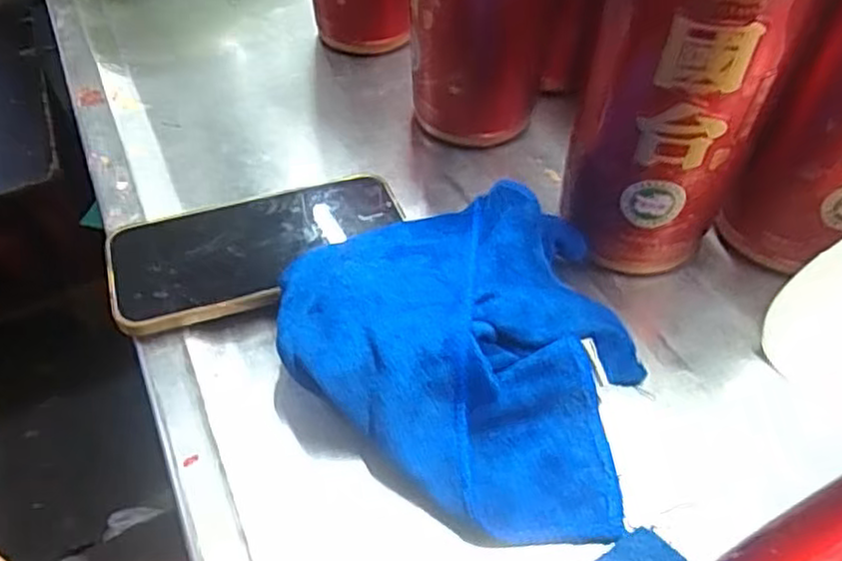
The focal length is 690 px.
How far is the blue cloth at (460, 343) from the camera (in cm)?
30.4
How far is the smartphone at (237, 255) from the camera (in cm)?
37.2
